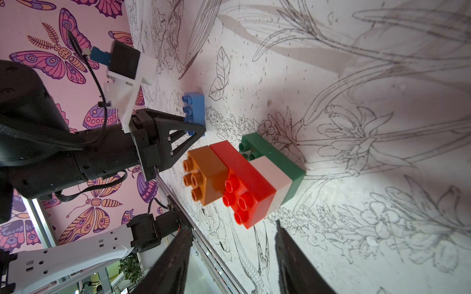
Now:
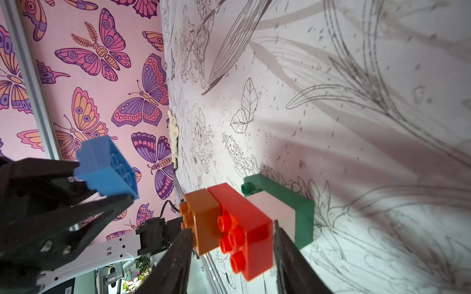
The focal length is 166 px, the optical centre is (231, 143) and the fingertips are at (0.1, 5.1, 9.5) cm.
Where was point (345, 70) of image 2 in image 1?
[288, 16]
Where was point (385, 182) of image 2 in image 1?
[322, 87]
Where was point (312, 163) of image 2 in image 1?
[276, 98]
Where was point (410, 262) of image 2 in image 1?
[342, 136]
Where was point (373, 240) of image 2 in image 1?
[321, 134]
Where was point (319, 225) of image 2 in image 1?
[287, 145]
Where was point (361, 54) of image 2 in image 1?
[296, 1]
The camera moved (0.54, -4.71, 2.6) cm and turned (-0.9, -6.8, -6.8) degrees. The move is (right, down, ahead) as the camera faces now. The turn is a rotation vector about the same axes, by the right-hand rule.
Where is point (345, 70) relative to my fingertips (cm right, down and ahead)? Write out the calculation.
In image 1: (288, 16)
Lens distortion: small, but non-square pixels can throw off triangulation
Depth by eye ≈ 9.0 cm
Right of the camera ≈ 6.2 cm
Down from the camera ≈ -3.7 cm
Offset = (right, down, depth) − fingertips = (6.2, -3.7, 9.0) − (0.1, 5.1, 9.5) = (6.1, -8.8, -0.5) cm
Is that point where the fingertips would close? no
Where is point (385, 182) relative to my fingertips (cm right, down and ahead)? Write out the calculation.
In image 1: (322, 87)
Lens distortion: small, but non-square pixels can throw off triangulation
Depth by eye ≈ 8.0 cm
Right of the camera ≈ 7.5 cm
Down from the camera ≈ 1.7 cm
Offset = (right, down, depth) − fingertips = (7.5, 1.7, 8.0) − (0.1, 5.1, 9.5) = (7.4, -3.4, -1.5) cm
Is that point where the fingertips would close? no
